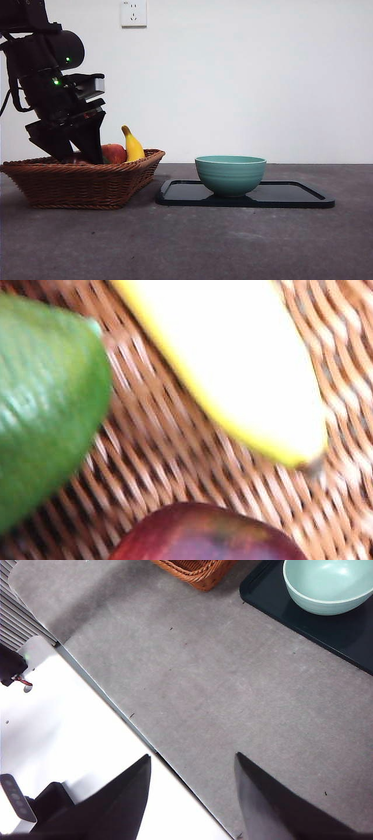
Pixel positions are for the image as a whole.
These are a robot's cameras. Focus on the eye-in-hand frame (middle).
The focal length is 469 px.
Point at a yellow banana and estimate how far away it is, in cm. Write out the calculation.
Location: (215, 334)
Edges: (171, 367), (279, 290)
Span in pixels = √((279 - 171)² + (367 - 290)²) = 133 px
Actual span ≈ 3.9 cm
Distance = focal length · actual span / span in pixels = 469 · 3.9 / 133 = 13.8 cm
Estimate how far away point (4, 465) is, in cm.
11.6
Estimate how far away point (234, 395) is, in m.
0.133
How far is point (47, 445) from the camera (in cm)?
12.1
